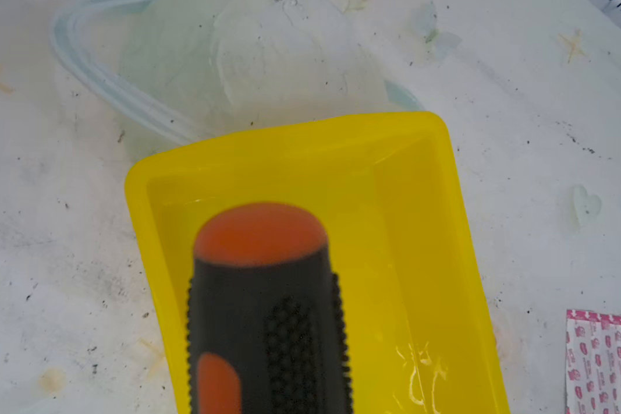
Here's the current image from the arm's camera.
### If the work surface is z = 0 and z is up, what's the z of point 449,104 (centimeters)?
Its height is 0.0 centimeters.

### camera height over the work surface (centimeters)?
The camera is at 26.7 centimeters.

